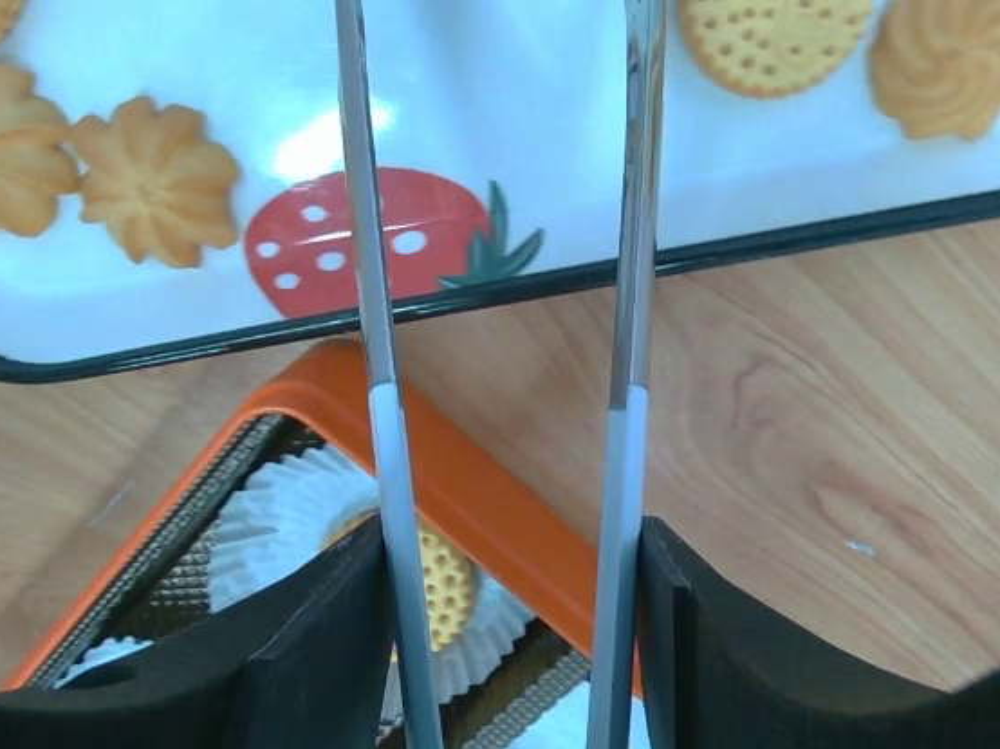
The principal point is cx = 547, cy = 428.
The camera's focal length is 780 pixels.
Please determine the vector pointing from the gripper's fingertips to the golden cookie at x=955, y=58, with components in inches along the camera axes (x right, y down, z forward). 4.2, -4.4, 1.6
